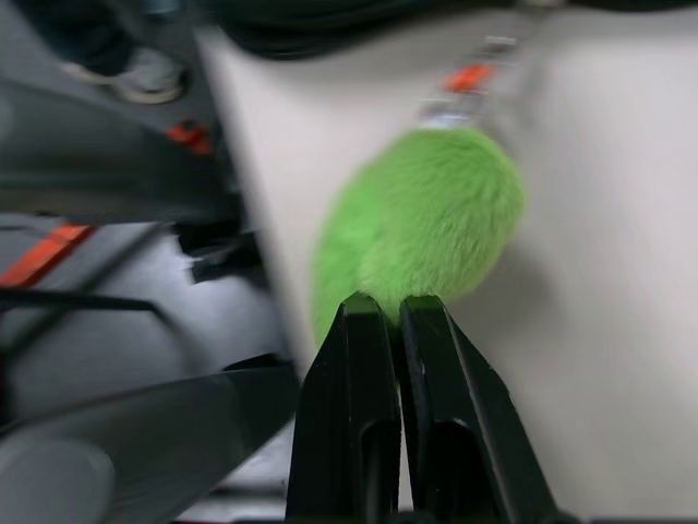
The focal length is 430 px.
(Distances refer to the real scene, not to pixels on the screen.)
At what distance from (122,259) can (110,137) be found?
2.071 ft

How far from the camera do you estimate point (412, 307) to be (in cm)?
8.4

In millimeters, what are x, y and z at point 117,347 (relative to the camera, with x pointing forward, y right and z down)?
(878, -472, 181)

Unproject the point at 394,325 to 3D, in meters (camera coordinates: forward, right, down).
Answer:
(0.090, 0.010, 0.014)

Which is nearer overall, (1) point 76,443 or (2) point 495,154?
(2) point 495,154

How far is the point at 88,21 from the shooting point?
849 mm

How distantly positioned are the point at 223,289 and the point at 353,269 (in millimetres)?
840

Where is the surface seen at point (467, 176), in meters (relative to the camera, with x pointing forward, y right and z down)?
(0.095, 0.027, -0.019)

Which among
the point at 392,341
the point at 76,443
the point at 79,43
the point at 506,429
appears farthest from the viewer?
the point at 79,43

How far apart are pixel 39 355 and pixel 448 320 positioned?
41.26 inches

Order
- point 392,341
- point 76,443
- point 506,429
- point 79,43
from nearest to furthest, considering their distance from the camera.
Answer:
point 506,429, point 392,341, point 76,443, point 79,43

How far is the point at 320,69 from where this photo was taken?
0.152 meters

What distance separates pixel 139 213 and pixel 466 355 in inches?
16.77

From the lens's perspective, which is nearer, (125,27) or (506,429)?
(506,429)

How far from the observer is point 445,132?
0.345 ft

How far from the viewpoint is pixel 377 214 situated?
0.100 metres

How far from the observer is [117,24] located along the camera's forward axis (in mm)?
877

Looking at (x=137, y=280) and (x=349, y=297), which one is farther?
(x=137, y=280)

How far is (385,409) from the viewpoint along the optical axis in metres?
0.063

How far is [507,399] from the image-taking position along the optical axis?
67 mm

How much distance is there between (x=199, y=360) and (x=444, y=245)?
87.0cm

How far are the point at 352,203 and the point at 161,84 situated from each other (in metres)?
1.010

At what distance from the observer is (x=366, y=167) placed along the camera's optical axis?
119 mm
